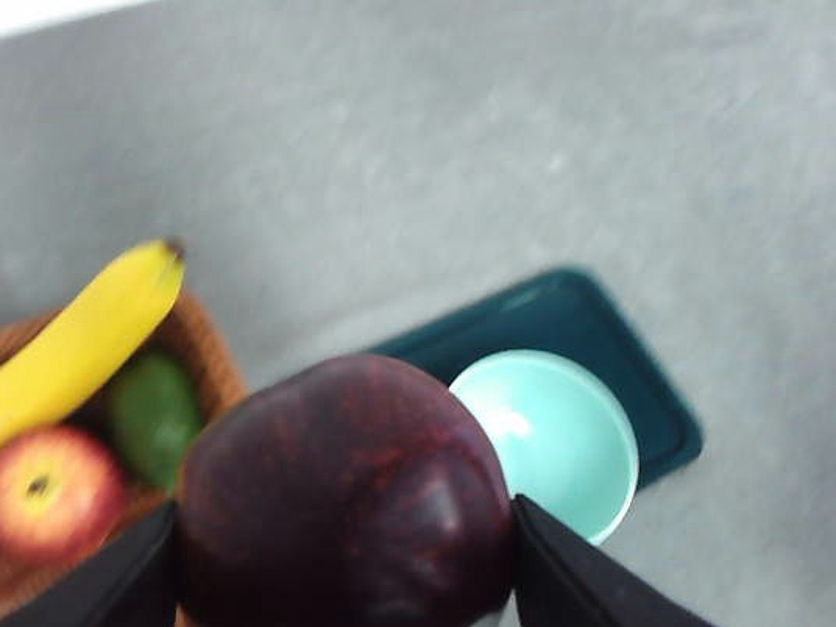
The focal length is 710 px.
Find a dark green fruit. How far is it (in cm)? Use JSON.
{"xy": [155, 414], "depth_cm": 38.3}
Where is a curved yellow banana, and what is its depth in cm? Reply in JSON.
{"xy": [113, 315], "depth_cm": 36.2}
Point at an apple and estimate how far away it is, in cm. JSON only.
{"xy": [50, 499], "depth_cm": 34.8}
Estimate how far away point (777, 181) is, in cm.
59.0
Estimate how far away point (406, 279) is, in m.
0.51
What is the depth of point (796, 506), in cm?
47.9
